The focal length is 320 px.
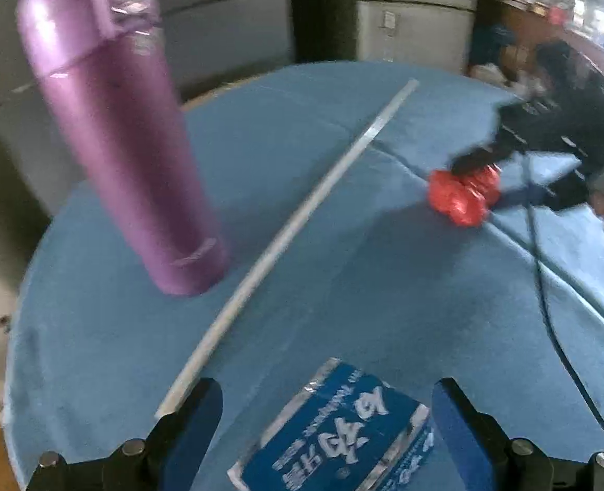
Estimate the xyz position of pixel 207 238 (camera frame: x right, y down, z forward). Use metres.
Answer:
(-0.063, -0.006, 0.209)

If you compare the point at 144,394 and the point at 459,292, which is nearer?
the point at 144,394

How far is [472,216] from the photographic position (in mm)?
225

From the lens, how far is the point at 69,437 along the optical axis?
0.15 m

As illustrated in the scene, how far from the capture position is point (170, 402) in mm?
169

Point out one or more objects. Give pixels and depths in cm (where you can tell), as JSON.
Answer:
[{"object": "blue foil packet", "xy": [331, 461], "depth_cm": 11.5}, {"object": "long white stick", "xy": [294, 221], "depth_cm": 26.0}, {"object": "black cable", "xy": [550, 325]}, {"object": "red wrapper", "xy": [464, 195], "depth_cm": 22.3}, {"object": "tall purple flask", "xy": [122, 148], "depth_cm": 13.3}, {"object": "blue tablecloth", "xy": [378, 304], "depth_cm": 20.5}]

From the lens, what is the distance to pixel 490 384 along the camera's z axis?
0.16 meters

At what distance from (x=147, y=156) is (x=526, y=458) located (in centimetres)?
19.2

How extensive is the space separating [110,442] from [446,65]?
3.948 ft

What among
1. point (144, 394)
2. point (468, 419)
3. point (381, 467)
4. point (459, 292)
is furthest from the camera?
point (459, 292)

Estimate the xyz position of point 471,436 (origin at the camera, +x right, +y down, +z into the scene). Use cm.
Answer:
(4.7, 5.1, 6.7)

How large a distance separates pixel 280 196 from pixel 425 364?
0.606 ft

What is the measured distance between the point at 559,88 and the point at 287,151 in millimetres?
264

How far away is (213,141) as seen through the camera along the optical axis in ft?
1.20

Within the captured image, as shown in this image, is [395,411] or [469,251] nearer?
[395,411]

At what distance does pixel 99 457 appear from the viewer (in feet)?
0.47

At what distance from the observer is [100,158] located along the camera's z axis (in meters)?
0.13

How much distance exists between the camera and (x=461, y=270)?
21.8 centimetres
